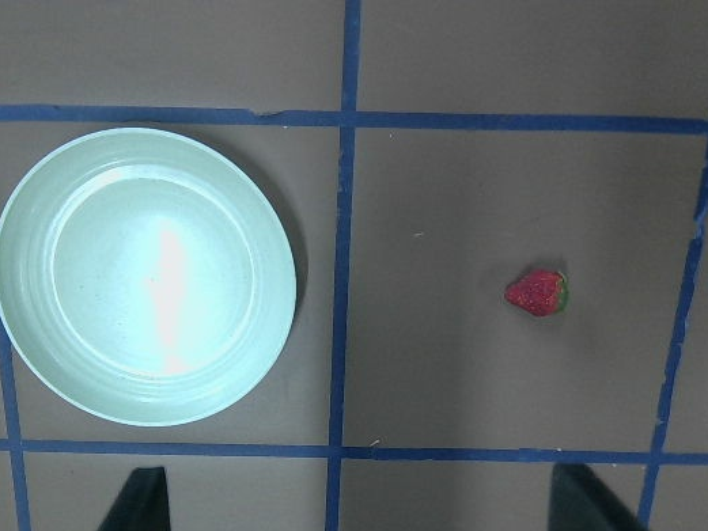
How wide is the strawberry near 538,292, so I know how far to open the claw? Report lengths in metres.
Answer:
0.040 m.
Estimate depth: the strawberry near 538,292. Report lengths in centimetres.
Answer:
41.2 cm.
